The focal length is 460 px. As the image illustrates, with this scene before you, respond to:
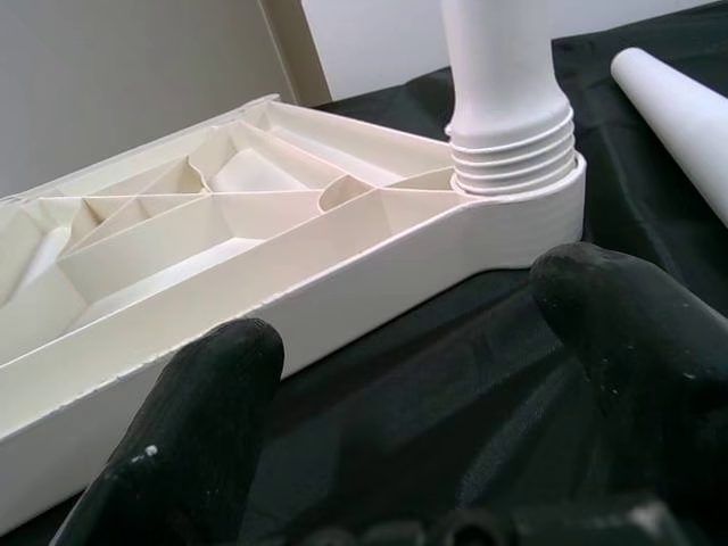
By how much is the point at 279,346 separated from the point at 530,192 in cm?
11.0

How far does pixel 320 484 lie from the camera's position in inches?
5.37

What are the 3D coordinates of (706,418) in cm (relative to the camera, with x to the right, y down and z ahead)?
(4.3, 1.9, 5.7)

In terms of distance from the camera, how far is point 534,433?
0.438 ft

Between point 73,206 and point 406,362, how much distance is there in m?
0.283

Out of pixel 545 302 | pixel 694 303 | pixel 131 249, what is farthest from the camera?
pixel 131 249

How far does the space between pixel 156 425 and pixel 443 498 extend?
3.39 inches

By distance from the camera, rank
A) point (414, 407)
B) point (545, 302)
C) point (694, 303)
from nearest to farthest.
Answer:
point (694, 303) → point (545, 302) → point (414, 407)

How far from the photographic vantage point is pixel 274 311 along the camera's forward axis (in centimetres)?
15.6

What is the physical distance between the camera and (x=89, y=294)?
262 millimetres

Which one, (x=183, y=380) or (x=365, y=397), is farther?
(x=365, y=397)

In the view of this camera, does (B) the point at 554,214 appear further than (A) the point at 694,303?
Yes

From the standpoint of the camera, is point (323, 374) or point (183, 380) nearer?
point (183, 380)

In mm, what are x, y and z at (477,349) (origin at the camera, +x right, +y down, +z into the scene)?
(39, 28, 160)

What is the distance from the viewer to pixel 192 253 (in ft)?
0.909

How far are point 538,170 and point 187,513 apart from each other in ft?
0.480

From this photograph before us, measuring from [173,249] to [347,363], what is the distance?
0.511 feet

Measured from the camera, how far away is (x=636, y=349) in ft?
0.219

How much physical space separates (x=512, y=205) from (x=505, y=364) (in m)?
0.057

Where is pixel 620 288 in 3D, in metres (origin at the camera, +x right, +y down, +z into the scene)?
(0.041, 0.003, 0.074)

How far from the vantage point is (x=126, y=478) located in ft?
0.191

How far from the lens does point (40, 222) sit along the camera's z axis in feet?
1.031

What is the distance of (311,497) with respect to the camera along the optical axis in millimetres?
133
